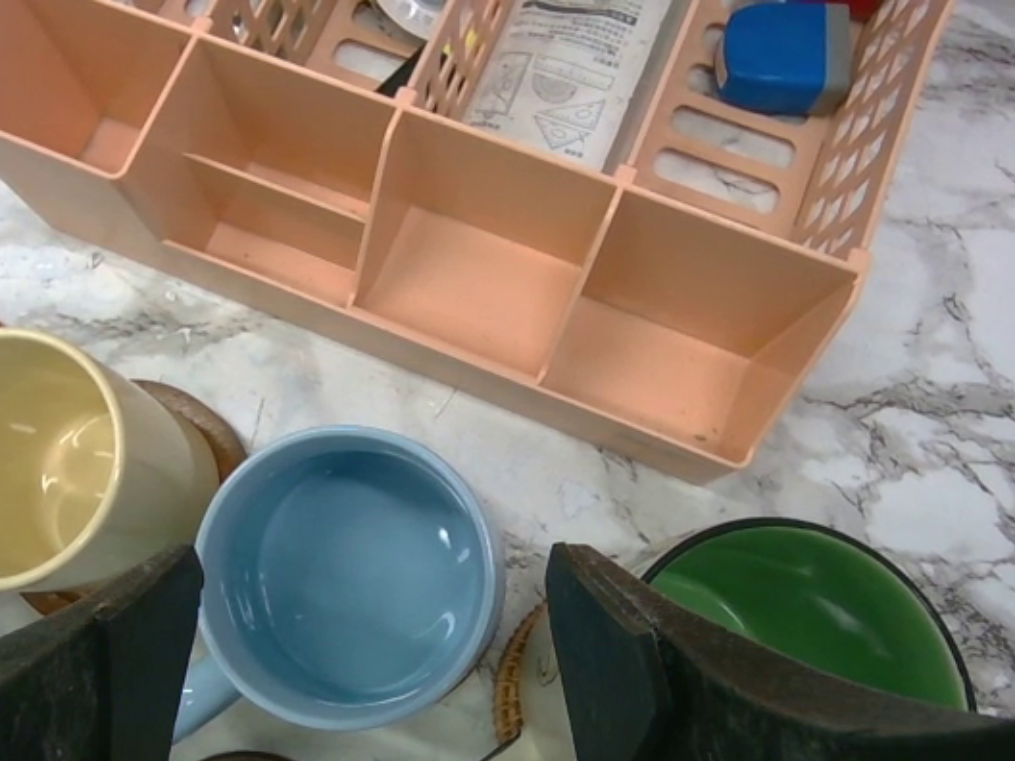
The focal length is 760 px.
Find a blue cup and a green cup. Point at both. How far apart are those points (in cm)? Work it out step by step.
Blue cup: pixel (350, 558), depth ≈ 30.7 cm
Green cup: pixel (791, 585), depth ≈ 23.9 cm
Offset across the image ≈ 14.5 cm
Depth offset = 30.7 − 23.9 = 6.8 cm
Straight-line distance = √(offset across the image² + depth offset²) = √(14.5² + 6.8²) = 16.0 cm
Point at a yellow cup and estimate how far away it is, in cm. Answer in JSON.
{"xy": [25, 471], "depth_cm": 29.8}
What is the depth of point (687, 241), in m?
0.263
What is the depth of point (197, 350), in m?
0.339
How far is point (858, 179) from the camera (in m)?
0.271
